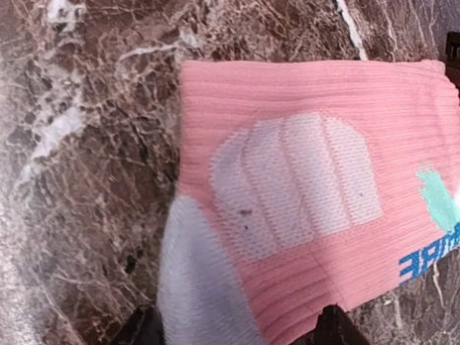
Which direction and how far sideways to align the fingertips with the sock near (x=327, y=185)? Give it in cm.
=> 2.8 centimetres right, more or less.
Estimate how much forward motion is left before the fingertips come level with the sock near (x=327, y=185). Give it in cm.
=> That'd be 4.3 centimetres.
